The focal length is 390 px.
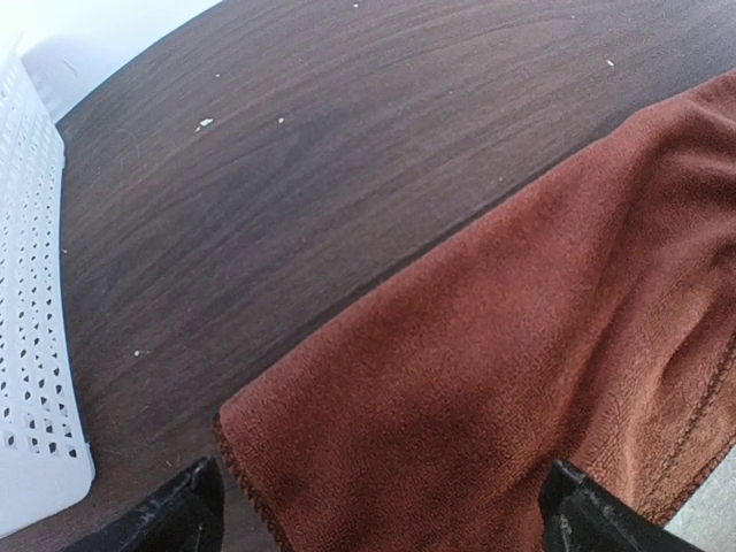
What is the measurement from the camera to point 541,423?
117 millimetres

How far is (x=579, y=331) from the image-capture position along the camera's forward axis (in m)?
0.124

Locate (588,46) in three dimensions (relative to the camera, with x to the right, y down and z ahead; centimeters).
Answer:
(13.2, -15.1, 18.6)

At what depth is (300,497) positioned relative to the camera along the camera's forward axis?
0.119 meters

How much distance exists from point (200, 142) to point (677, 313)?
0.256m

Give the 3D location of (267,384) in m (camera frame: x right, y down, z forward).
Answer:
(-0.039, 0.034, 0.128)

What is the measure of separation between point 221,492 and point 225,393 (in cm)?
5.9

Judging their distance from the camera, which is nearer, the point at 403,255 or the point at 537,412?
the point at 537,412

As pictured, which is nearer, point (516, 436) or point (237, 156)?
point (516, 436)

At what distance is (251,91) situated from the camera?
21.1cm

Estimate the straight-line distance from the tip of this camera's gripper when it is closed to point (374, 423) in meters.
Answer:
0.036

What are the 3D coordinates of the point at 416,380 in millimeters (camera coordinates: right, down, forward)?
(13, 32, 132)

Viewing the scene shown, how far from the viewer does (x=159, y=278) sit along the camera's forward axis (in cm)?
17.4

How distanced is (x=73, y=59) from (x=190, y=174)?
0.750ft

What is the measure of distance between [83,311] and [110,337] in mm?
33

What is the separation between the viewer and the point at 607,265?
0.131 metres

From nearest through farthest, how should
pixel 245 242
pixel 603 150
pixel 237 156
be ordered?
pixel 603 150 < pixel 245 242 < pixel 237 156

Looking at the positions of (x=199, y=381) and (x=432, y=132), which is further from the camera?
(x=432, y=132)

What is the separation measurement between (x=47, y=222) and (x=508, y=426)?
0.901 ft

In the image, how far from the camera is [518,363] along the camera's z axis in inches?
4.87

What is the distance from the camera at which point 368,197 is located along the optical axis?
0.169 metres

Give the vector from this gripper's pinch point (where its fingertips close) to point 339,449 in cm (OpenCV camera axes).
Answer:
(-1.4, 0.3, 3.3)

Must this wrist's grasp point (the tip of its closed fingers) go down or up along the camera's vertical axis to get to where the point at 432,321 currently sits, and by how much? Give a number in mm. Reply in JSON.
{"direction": "up", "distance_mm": 41}

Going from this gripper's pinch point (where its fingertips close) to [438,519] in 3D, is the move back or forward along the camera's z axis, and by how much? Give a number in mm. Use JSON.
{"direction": "forward", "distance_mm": 21}

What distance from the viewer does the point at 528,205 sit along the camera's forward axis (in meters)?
0.145

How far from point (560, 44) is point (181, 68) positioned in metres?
0.271

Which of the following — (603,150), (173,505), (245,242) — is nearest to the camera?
(173,505)
